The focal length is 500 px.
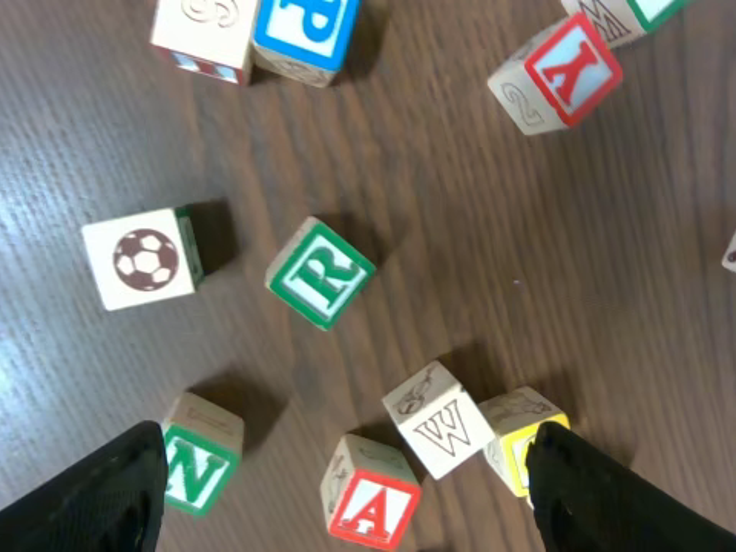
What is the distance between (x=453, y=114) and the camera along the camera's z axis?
0.21 metres

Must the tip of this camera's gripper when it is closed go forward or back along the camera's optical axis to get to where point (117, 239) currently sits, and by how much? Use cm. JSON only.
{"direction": "forward", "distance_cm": 6.5}

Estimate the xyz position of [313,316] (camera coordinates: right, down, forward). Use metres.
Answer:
(-0.020, 0.015, 0.178)

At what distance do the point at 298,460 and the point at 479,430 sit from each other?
8.0 cm

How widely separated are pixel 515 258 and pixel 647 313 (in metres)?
0.07

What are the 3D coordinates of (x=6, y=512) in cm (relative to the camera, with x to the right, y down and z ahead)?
(-4.8, 3.1, 6.3)

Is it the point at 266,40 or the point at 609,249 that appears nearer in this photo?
the point at 266,40

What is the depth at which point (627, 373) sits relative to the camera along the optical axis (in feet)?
0.80

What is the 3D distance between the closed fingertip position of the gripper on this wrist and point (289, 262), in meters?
0.09

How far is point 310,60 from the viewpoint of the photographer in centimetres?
16.4

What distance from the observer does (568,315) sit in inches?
9.16

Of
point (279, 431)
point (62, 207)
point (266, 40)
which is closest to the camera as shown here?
point (266, 40)

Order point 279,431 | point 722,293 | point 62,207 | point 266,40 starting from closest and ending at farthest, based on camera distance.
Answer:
point 266,40, point 62,207, point 279,431, point 722,293

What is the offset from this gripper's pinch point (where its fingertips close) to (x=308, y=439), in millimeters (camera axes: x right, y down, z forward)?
(-21, 38, 122)

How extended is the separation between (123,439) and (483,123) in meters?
0.18

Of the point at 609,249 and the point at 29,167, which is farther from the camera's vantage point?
the point at 609,249

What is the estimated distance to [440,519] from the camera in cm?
23.7

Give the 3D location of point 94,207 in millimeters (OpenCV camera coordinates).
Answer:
(-105, -26, 185)

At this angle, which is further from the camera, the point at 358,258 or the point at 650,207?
the point at 650,207

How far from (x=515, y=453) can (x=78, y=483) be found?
17.3cm

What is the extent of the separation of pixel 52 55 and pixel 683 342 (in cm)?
29.9

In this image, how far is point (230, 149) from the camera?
192mm

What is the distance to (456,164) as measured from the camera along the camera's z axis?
21.1 cm

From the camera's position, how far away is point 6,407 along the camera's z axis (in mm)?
190

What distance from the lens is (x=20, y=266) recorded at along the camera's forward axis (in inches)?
7.21

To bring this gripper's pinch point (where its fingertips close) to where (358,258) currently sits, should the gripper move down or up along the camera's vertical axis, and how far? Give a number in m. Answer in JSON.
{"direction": "up", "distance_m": 0.040}

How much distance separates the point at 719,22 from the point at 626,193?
0.08 metres
